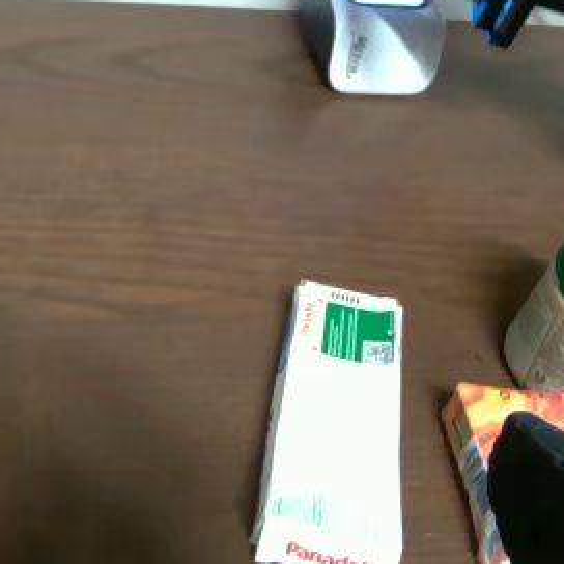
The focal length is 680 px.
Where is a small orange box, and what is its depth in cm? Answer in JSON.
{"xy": [482, 405], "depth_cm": 28.7}
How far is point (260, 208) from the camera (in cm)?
41.3
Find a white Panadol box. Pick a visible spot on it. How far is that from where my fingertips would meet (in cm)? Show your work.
Where the fingertips would meet: at (197, 449), depth ~ 9.5 cm
White Panadol box: at (330, 496), depth ~ 25.5 cm
Forward = object depth - fingertip depth = 25.5 - 9.5 = 16.0 cm
Right of the fingertips ~ 4.9 cm
Down from the fingertips ~ 7.5 cm
Straight-line distance = sqrt(forward**2 + right**2 + down**2) = sqrt(16.0**2 + 4.9**2 + 7.5**2) = 18.3 cm
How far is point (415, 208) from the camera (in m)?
0.430
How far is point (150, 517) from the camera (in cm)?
26.6
